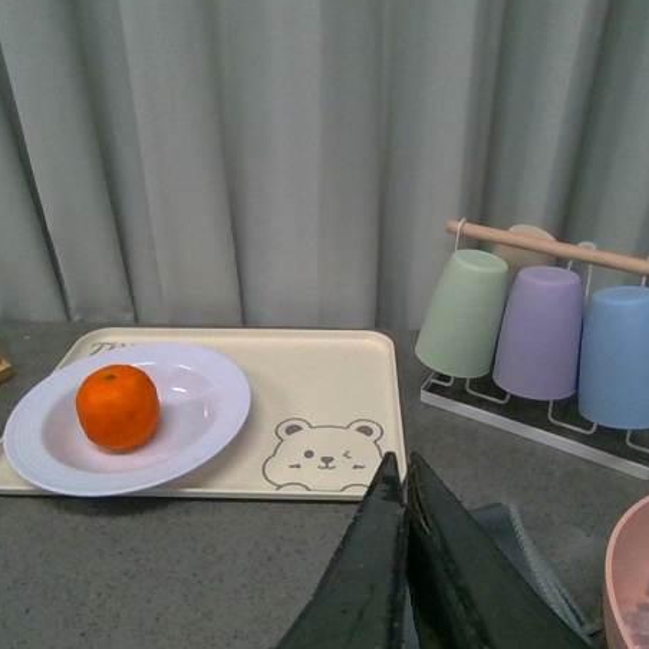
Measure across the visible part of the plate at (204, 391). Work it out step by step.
True size: about 21.7 cm
Edge pixels: (6, 449), (248, 389)
Apparent size = sqrt((248 - 6)^2 + (449 - 389)^2) = 249 px
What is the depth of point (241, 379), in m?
0.585
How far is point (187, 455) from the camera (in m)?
0.485
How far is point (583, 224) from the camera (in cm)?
70.9
